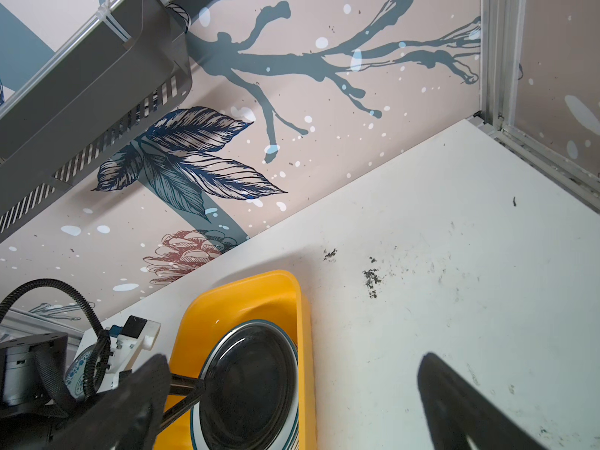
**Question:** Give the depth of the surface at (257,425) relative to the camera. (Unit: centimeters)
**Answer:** 31.7 centimeters

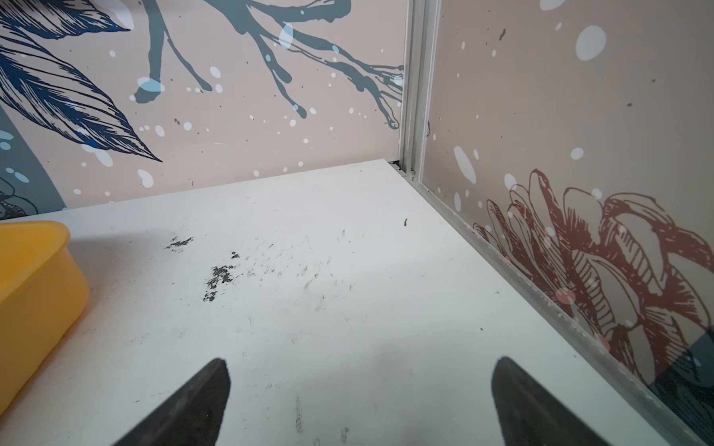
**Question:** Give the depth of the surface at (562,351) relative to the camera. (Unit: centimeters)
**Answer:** 21.4 centimeters

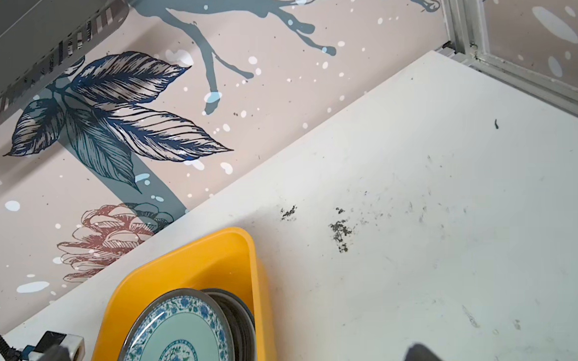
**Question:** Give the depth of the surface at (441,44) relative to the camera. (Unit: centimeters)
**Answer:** 62.4 centimeters

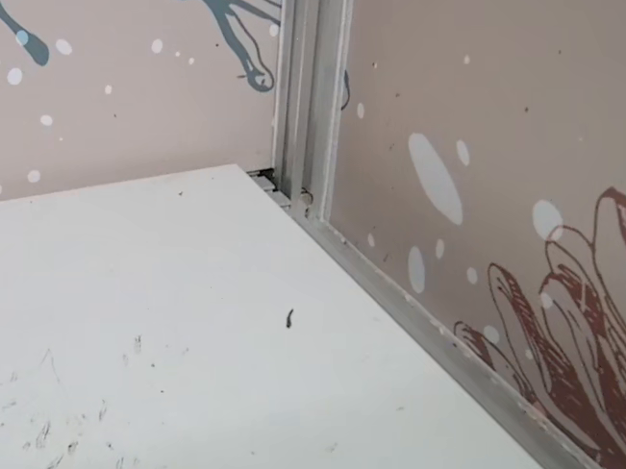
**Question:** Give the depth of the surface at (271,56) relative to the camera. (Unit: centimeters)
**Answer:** 52.7 centimeters

